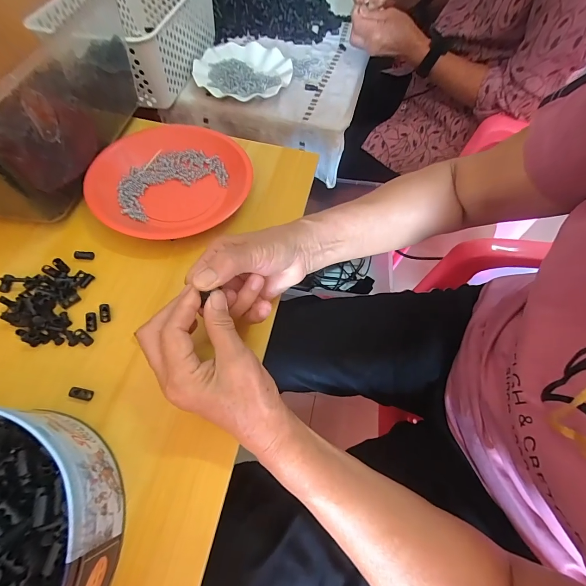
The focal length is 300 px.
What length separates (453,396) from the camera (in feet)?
1.219

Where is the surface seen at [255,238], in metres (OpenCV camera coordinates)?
(-0.035, -0.050, 0.276)

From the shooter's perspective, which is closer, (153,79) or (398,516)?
(398,516)

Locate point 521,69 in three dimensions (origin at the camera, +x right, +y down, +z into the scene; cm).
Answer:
(37.1, -36.3, 48.7)

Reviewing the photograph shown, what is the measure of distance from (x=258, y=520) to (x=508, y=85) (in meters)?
0.724

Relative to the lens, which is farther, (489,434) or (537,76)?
(537,76)

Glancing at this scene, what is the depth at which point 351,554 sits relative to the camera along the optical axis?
8.79 inches

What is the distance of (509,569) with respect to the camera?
0.224 meters

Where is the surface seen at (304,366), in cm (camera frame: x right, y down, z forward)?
(1.3, 8.6, 35.3)

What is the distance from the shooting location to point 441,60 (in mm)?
543

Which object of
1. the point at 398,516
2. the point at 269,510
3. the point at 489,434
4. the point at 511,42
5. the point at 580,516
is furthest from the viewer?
the point at 511,42

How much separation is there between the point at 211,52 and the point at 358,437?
0.881 metres

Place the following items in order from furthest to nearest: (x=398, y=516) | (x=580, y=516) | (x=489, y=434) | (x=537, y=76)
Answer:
(x=537, y=76) → (x=489, y=434) → (x=398, y=516) → (x=580, y=516)

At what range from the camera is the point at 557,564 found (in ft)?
0.895

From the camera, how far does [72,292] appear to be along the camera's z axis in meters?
0.314

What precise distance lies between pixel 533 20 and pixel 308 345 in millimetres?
590

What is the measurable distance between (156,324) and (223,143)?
0.960 feet

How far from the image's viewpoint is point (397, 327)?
40.4 cm

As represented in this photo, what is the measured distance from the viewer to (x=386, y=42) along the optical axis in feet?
1.822

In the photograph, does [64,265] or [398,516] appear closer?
[398,516]

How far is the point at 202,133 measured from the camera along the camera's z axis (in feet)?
1.381

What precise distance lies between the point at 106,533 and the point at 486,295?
0.472 meters

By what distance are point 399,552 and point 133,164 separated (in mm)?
497
